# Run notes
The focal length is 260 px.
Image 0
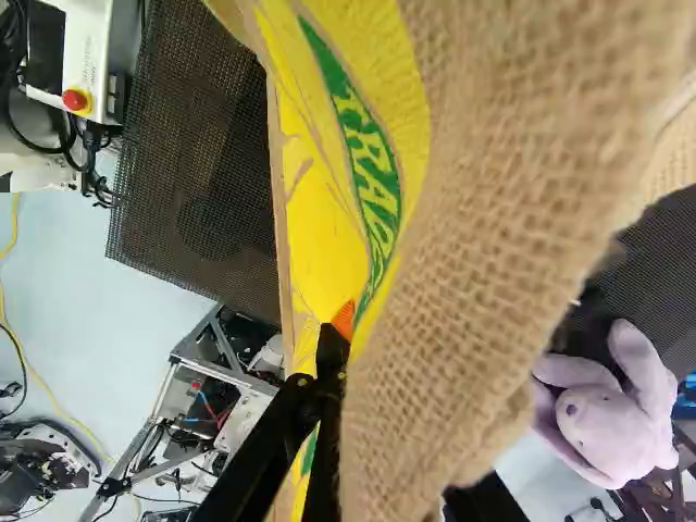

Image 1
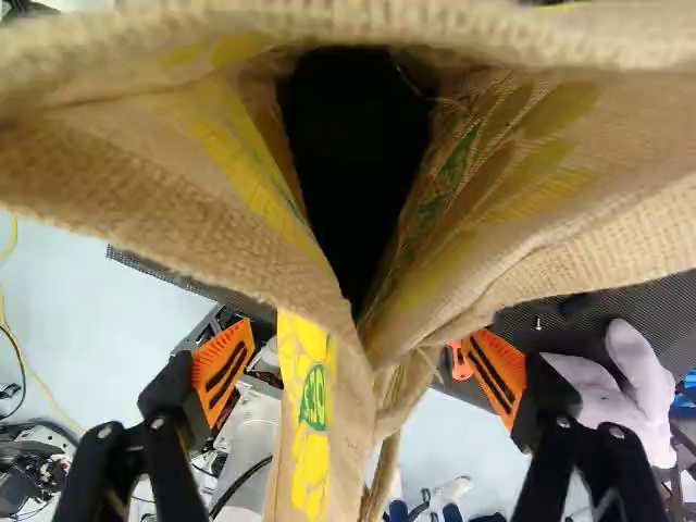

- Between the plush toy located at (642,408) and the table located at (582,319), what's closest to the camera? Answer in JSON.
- {"estimate": "plush toy"}
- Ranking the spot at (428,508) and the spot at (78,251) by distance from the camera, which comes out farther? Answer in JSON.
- {"estimate": "spot at (428,508)"}
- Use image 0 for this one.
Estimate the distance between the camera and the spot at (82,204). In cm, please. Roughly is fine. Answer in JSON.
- {"estimate_cm": 96}
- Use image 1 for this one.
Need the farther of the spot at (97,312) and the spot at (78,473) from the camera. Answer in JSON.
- {"estimate": "spot at (97,312)"}
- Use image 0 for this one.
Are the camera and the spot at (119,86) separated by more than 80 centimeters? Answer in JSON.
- {"estimate": false}
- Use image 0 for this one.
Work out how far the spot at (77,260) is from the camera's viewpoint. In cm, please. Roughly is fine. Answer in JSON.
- {"estimate_cm": 106}
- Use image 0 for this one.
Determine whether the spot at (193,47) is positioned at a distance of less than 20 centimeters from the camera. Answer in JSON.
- {"estimate": false}
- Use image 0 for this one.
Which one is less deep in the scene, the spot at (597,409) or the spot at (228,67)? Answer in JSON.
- {"estimate": "spot at (228,67)"}
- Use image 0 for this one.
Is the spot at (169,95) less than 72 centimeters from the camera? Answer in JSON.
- {"estimate": true}
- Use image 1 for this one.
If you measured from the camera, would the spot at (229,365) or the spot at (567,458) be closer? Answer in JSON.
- {"estimate": "spot at (567,458)"}
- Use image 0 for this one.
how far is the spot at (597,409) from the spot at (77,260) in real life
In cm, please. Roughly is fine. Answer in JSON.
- {"estimate_cm": 167}
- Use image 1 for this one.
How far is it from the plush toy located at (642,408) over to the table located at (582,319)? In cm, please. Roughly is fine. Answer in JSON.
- {"estimate_cm": 14}
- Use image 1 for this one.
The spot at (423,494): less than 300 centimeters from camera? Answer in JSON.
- {"estimate": true}
